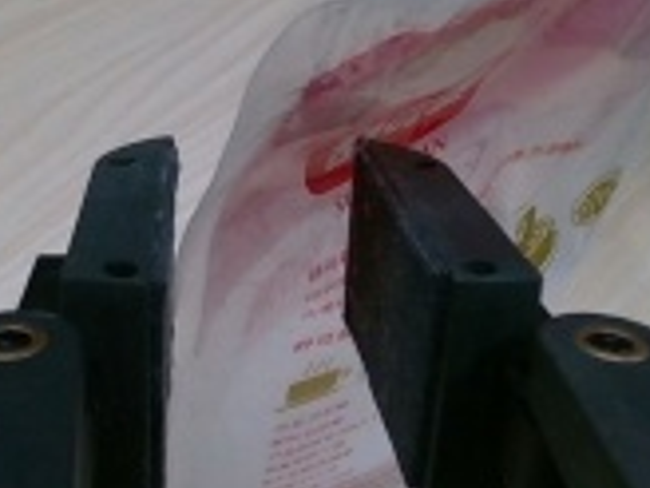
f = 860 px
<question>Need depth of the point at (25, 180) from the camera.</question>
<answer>The camera's distance to the point at (25, 180) comes out to 0.310 meters.</answer>
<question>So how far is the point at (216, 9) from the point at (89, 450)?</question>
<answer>Measured in 3D, the distance from the point at (216, 9) to the point at (89, 450) is 0.336 meters.</answer>
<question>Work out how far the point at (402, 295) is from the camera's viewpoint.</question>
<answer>The distance between the lens and the point at (402, 295) is 0.095 meters.</answer>
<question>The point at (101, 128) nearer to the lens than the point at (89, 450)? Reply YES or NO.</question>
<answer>NO.</answer>
